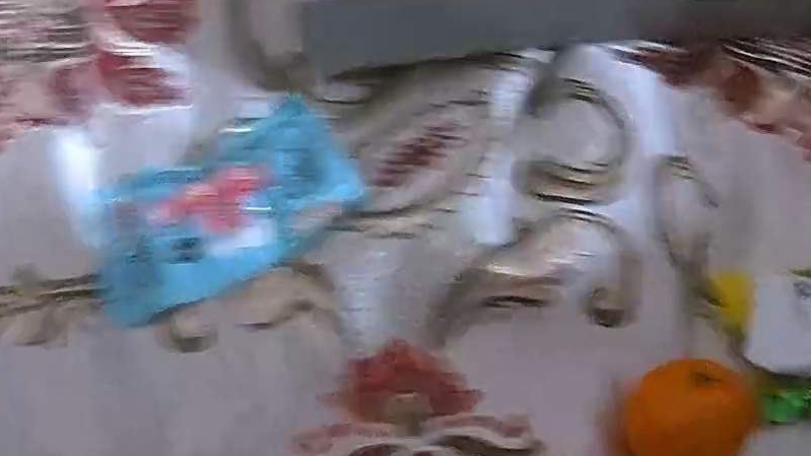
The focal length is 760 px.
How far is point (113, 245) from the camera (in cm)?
22.6
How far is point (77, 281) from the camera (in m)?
0.212
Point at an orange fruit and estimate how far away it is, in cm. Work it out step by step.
Pixel: (688, 416)
Edge pixels: (622, 419), (756, 419)
Apparent size = 756 - 622 = 134 px
Real size ~ 3.9 cm
Distance = focal length * real size / apparent size = 760 * 3.9 / 134 = 22.1 cm
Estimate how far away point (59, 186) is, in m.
0.229
